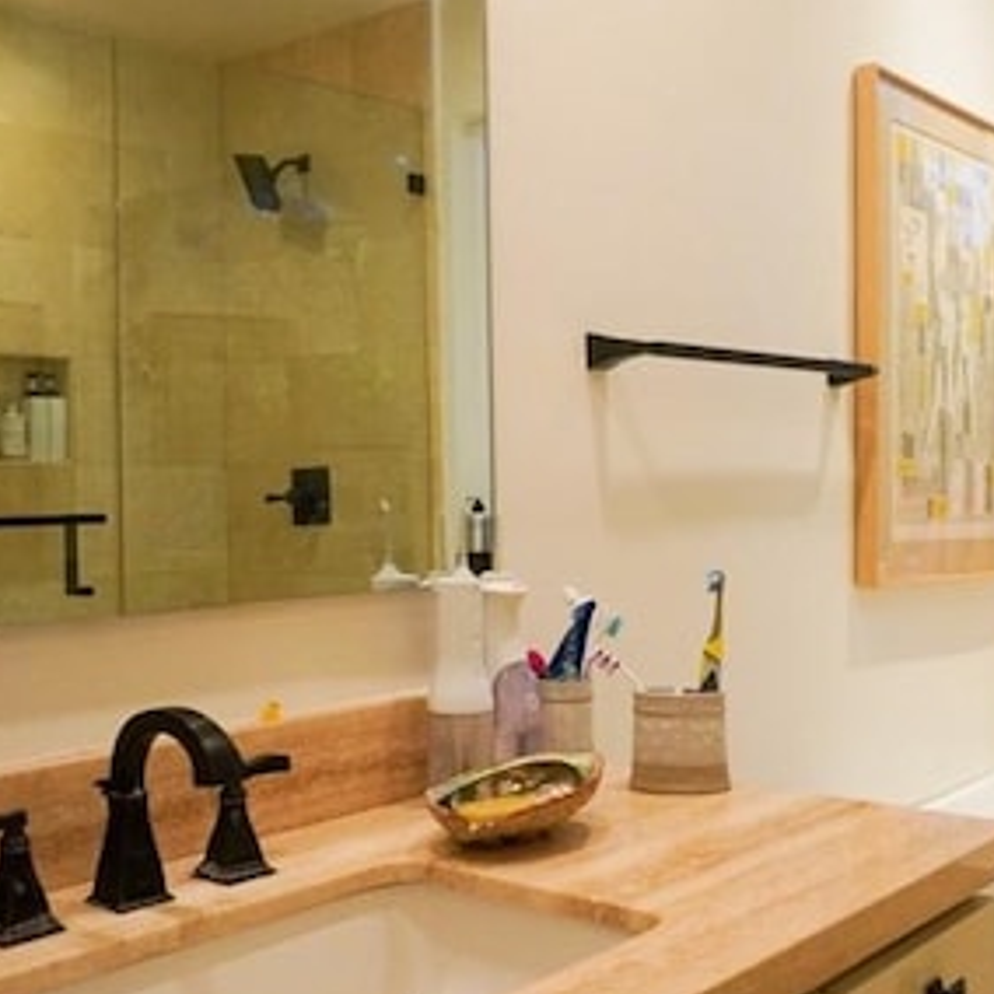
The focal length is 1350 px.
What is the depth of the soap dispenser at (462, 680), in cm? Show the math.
Edges: (459, 572), (459, 775)
True size across the view ≈ 21.6 cm
Size in pixels = 775 − 572 = 203 px
Depth = focal length × true size / size in pixels = 1350 × 21.6 / 203 = 143.6 cm
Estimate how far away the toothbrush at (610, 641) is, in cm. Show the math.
Edges: (609, 612), (636, 692)
True size across the view ≈ 10.7 cm
Size in pixels = √((636 − 609)² + (692 − 612)²) = 84 px
Depth = focal length × true size / size in pixels = 1350 × 10.7 / 84 = 172.0 cm
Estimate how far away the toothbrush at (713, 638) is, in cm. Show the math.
Edges: (720, 570), (709, 692)
True size across the view ≈ 14.5 cm
Size in pixels = √((720 − 709)² + (692 − 570)²) = 122 px
Depth = focal length × true size / size in pixels = 1350 × 14.5 / 122 = 160.5 cm
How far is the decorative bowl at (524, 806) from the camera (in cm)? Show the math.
Edges: (431, 815), (603, 764)
True size across the view ≈ 16.7 cm
Size in pixels = √((603 − 431)² + (815 − 764)²) = 179 px
Depth = focal length × true size / size in pixels = 1350 × 16.7 / 179 = 125.9 cm
